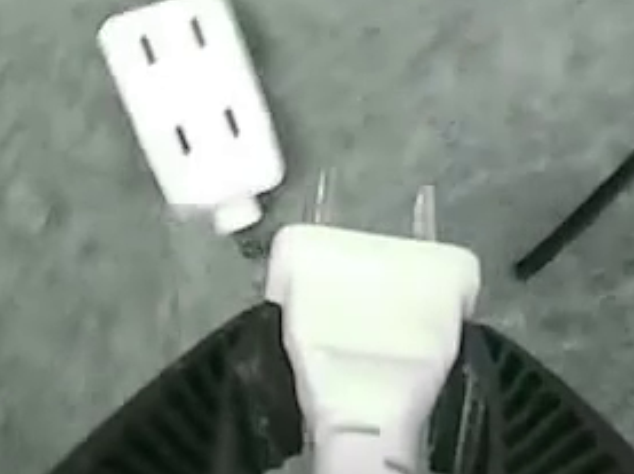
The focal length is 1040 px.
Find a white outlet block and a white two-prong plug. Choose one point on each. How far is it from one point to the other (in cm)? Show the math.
White outlet block: at (191, 101), depth ≈ 24.3 cm
White two-prong plug: at (374, 301), depth ≈ 12.7 cm
Difference in the image plane ≈ 5.7 cm
Depth difference = 24.3 − 12.7 = 11.6 cm
Distance = √(difference in the image plane² + depth difference²) = √(5.7² + 11.6²) = 12.9 cm
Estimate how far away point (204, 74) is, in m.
0.243
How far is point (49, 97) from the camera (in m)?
0.253
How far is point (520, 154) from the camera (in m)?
0.290
